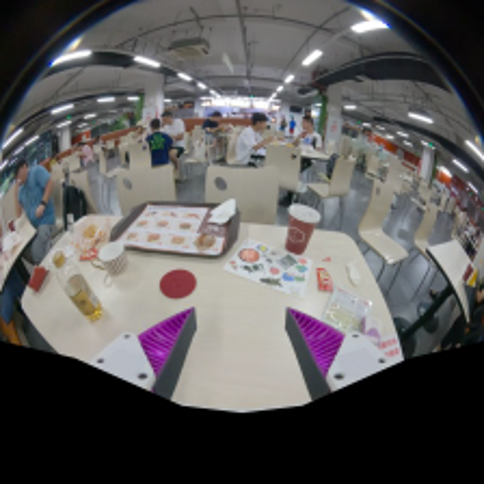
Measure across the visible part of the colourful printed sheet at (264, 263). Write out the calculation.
True span: about 20.3 cm
Endpoints: (237, 254), (308, 280)
Apparent span = sqrt((308 - 237)^2 + (280 - 254)^2) = 76 px
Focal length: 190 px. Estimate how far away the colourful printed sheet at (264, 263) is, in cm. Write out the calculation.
Distance = focal length * true span / apparent span = 190 * 20.3 / 76 = 50.8 cm
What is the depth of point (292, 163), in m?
1.619
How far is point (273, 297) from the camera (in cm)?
41.0
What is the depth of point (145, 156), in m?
1.844
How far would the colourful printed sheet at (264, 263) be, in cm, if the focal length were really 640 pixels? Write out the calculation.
Distance = focal length * true span / apparent span = 640 * 20.3 / 76 = 170.9 cm
